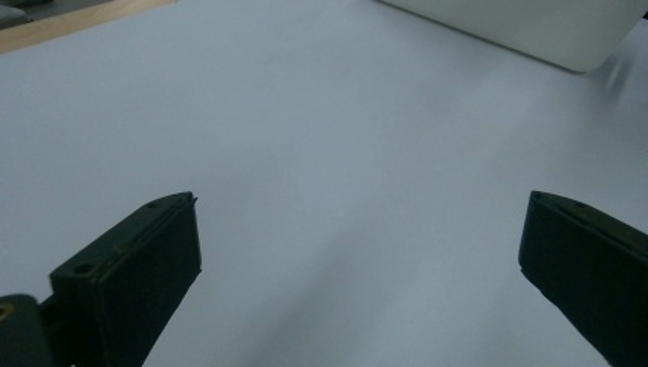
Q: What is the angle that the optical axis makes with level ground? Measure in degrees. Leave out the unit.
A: 50
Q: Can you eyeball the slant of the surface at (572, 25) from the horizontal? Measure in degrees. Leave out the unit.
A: 84
